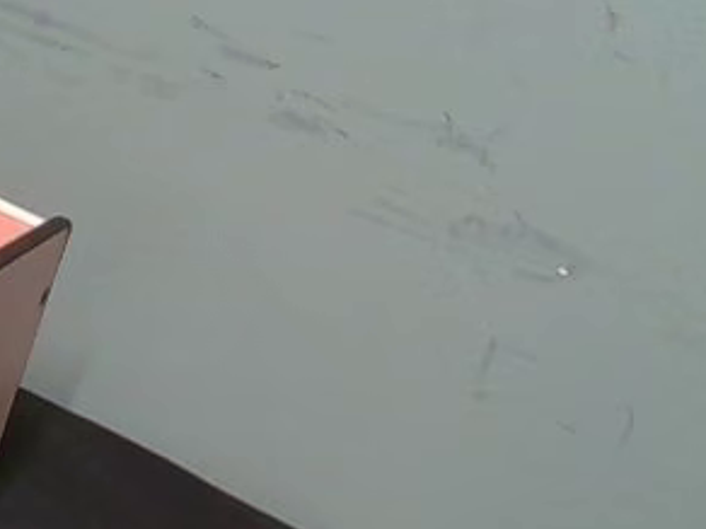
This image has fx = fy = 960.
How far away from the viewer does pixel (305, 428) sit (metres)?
About 0.433 metres.

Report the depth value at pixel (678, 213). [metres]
About 0.387 metres.

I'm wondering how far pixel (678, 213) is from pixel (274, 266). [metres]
About 0.158 metres.

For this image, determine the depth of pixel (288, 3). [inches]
About 15.1 inches.

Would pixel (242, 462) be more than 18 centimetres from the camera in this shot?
Yes.

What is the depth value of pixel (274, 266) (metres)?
About 0.414 metres.

